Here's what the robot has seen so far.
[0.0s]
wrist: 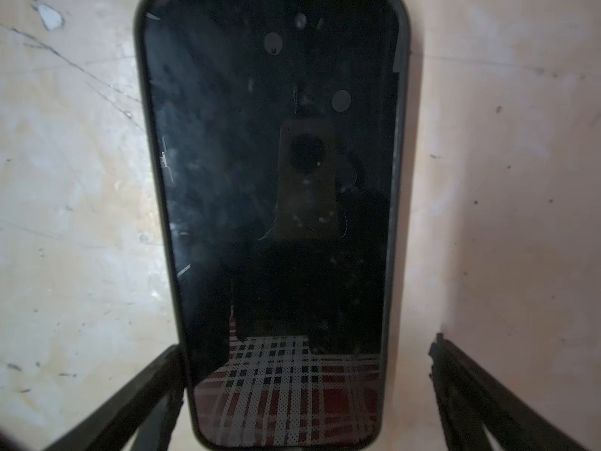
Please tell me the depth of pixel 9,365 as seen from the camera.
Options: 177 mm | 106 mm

106 mm

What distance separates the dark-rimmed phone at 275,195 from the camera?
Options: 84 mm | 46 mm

84 mm

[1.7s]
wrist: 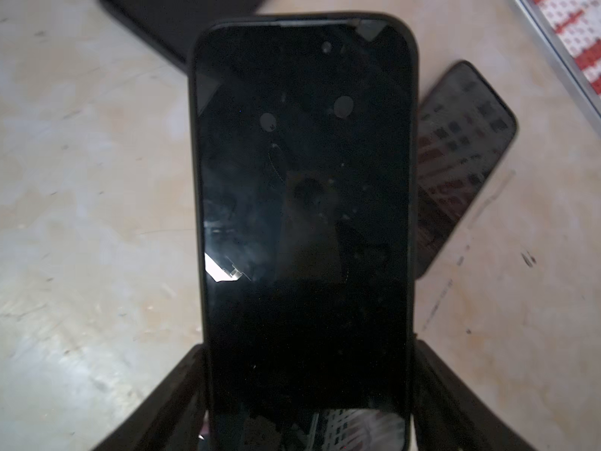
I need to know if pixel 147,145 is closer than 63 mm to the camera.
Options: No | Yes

No

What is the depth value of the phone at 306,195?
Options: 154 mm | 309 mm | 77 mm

77 mm

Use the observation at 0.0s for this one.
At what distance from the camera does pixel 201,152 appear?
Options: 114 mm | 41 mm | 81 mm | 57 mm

81 mm

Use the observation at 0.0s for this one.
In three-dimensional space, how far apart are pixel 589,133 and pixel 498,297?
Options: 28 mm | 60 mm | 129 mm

60 mm

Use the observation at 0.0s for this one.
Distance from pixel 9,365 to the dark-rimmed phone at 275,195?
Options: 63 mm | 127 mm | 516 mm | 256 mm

127 mm

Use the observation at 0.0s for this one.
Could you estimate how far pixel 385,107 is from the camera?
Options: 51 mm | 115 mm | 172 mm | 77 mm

77 mm

